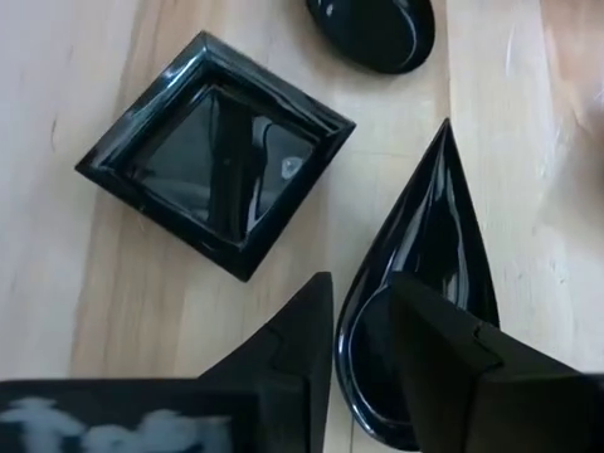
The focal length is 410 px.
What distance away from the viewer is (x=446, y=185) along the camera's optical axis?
0.400 feet

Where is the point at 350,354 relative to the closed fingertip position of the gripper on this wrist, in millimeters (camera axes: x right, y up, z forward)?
(-3, -20, 15)

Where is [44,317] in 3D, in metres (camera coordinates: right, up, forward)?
(-0.077, -0.027, 0.127)

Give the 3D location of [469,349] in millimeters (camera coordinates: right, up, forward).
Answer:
(27, -20, 64)

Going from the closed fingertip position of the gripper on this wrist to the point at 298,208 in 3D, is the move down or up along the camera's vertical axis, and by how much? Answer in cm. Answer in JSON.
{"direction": "up", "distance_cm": 2.4}

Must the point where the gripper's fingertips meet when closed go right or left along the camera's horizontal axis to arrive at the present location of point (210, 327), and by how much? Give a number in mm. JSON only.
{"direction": "left", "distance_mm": 46}

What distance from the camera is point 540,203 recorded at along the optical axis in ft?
0.479

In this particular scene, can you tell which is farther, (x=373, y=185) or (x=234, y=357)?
(x=373, y=185)

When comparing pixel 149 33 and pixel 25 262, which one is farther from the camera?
pixel 149 33

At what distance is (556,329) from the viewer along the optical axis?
0.438 feet

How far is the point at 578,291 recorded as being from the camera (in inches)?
5.41

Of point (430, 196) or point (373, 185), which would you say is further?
point (373, 185)

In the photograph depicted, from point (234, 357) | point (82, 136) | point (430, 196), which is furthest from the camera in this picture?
point (82, 136)

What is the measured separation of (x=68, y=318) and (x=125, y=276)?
0.020m

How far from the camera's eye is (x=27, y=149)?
14.2cm

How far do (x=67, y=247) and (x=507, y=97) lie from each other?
0.168 m

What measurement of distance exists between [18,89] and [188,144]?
0.064 metres

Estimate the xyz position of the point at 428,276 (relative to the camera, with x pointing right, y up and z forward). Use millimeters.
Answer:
(38, -15, 120)

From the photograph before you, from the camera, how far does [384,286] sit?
122 millimetres

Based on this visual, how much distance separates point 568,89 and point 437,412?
152 mm

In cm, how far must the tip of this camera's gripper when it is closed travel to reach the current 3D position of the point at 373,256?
1.7

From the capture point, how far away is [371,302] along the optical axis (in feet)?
0.404

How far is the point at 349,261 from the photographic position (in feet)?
0.448

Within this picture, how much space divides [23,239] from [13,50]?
70 millimetres

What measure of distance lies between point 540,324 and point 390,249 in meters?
0.062

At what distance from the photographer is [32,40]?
153mm

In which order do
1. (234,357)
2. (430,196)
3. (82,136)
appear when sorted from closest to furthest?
(234,357), (430,196), (82,136)
